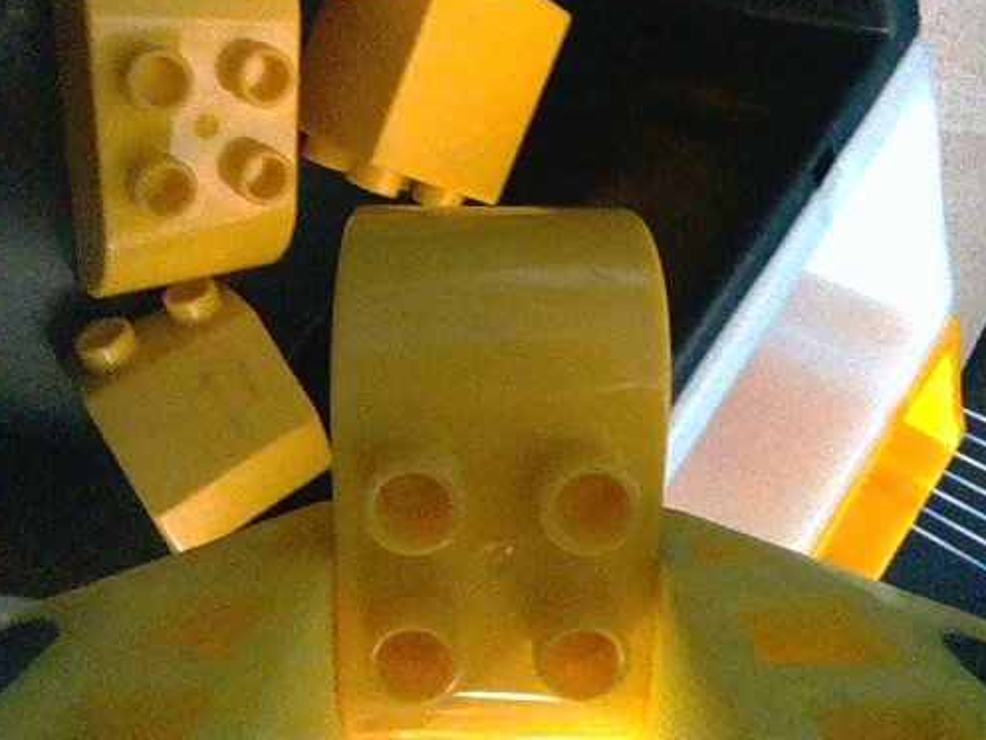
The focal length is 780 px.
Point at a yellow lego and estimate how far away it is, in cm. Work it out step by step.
Pixel: (177, 14)
Opposite edges: (67, 100), (296, 80)
Size in pixels = √((296 − 67)² + (100 − 80)²) = 230 px
Physical size ≈ 3.4 cm
Distance from the camera = focal length × physical size / size in pixels = 780 × 3.4 / 230 = 11.5 cm
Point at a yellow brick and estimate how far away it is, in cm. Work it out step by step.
Pixel: (199, 407)
Opposite edges: (116, 454), (280, 358)
Size in pixels = √((280 − 116)² + (454 − 358)²) = 190 px
Physical size ≈ 3.0 cm
Distance from the camera = focal length × physical size / size in pixels = 780 × 3.0 / 190 = 12.3 cm
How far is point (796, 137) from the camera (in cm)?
13.7
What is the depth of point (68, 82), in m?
0.12
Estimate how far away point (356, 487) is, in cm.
7.7
